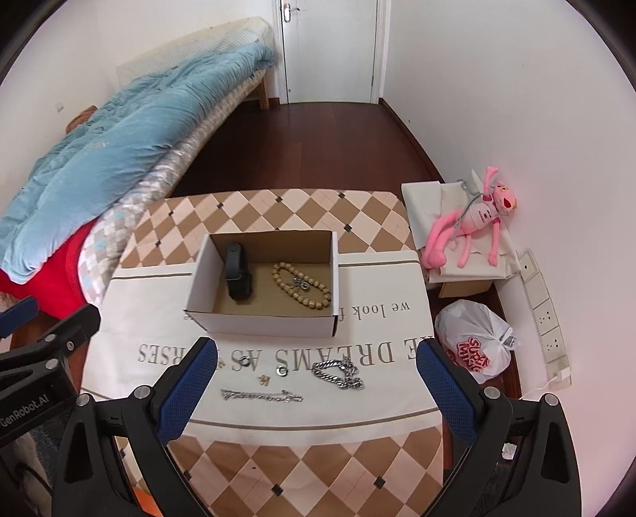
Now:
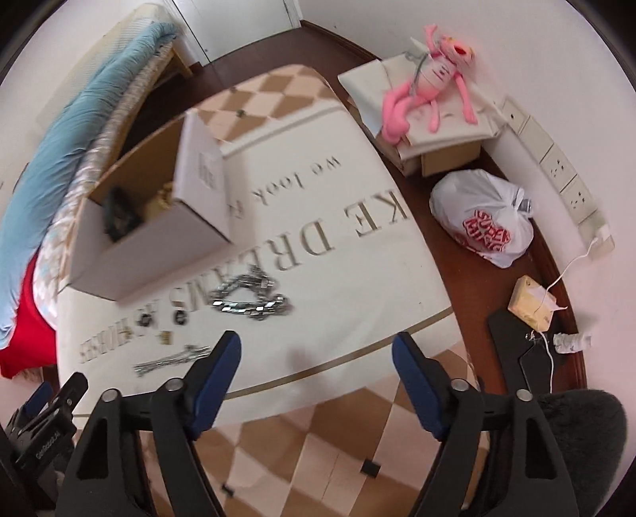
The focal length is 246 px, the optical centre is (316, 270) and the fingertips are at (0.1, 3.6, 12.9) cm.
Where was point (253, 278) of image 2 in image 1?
[345, 364]
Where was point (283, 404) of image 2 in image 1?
[342, 438]
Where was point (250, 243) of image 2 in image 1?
[346, 342]
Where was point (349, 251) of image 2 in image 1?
[402, 365]
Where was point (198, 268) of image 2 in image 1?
[303, 343]
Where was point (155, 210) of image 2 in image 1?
[266, 278]
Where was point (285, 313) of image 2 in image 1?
[359, 389]
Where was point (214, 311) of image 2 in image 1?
[313, 376]
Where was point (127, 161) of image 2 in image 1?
[264, 234]
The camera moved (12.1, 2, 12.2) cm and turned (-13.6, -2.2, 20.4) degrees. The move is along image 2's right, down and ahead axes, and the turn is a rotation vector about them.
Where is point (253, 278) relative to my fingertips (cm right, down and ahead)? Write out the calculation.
Match in image 1: (345, 364)
Lens distortion: small
Corrected for the turn = (345, 364) rotated by (13.6, 2.2, -20.4) degrees = (372, 287)
Shift in x = 372 − 253 = 119 px
Pixels from centre = 372 − 316 = 56 px
Depth = (focal length × move right − pixels from centre × move ahead) / shift = (246 × 12.1 − 56 × 12.2) / 119 = (2976.6 − 683.2) / 119 = 2293.4 / 119 = 19.3 cm
Right of the camera ≈ -5.1 cm
Down from the camera ≈ 0.7 cm
From the fingertips = (right, down, depth) − fingertips = (-5.1, 0.7, 19.3) − (0.1, 3.6, 12.9) = (-5.2, -2.9, 6.4) cm
If I closed now, would that point be between the fingertips? no
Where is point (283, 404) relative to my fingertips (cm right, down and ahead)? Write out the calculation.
Match in image 1: (342, 438)
Lens distortion: too large to triangulate
Depth ≈ 15.1 cm
Right of the camera ≈ -2.3 cm
Down from the camera ≈ 9.3 cm
From the fingertips = (right, down, depth) − fingertips = (-2.3, 9.3, 15.1) − (0.1, 3.6, 12.9) = (-2.4, 5.7, 2.2) cm
If I closed now, would that point be between the fingertips? no
